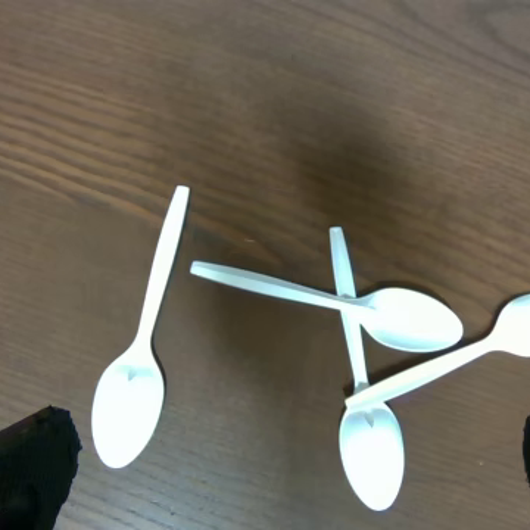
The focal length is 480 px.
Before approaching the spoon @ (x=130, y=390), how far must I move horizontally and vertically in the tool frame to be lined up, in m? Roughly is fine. left 0.09 m and down 0.11 m
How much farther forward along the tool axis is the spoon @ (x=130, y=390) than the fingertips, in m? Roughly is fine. about 0.14 m
